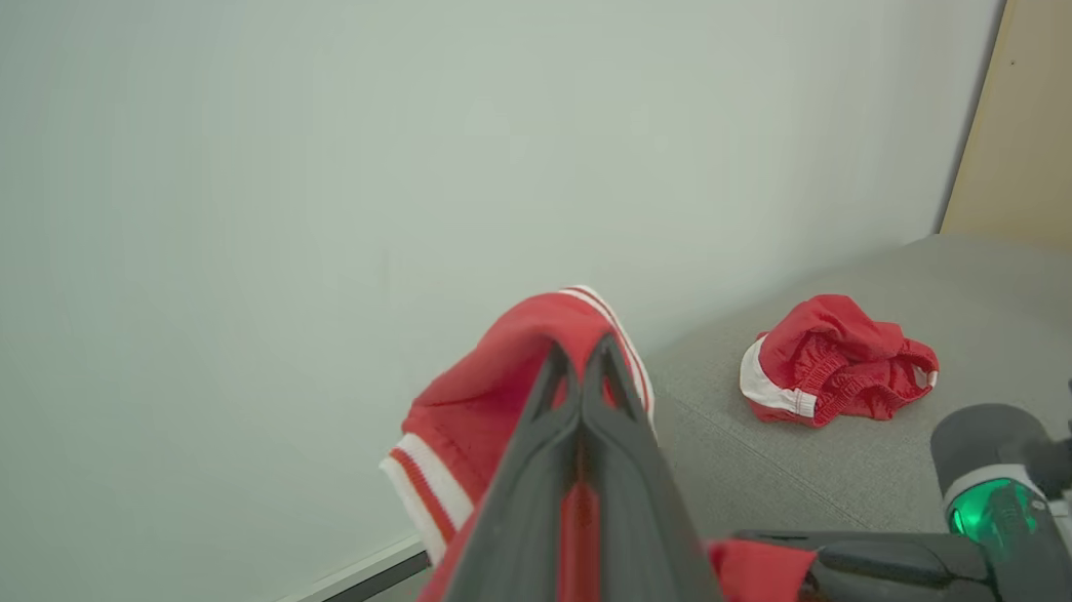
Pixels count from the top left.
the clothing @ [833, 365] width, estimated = 126mm
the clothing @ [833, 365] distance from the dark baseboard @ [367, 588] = 667mm
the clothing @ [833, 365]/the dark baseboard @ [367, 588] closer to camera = the clothing
